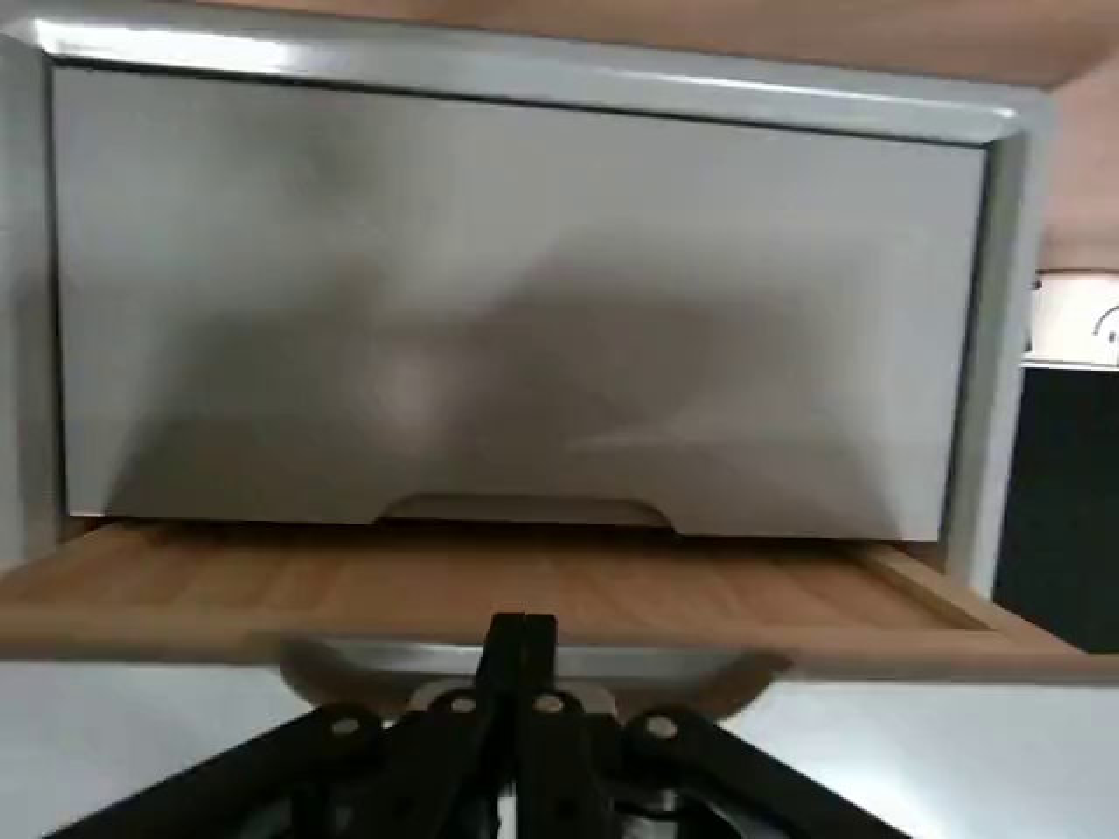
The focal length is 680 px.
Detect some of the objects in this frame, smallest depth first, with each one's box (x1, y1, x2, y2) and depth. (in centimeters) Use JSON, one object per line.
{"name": "open wooden drawer", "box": [0, 523, 1102, 676], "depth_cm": 19.5}
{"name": "white drawer cabinet", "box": [0, 0, 1047, 589], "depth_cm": 22.2}

